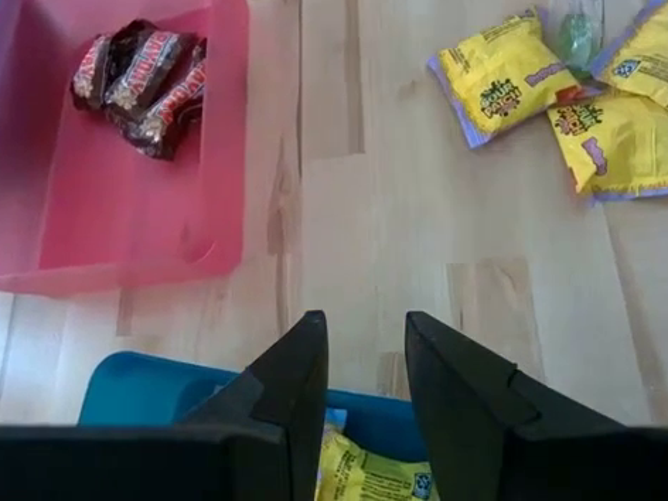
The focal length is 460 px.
How far away is the yellow packet at pixel (367, 474) from the hand's fingertips, in inches?

5.5 inches

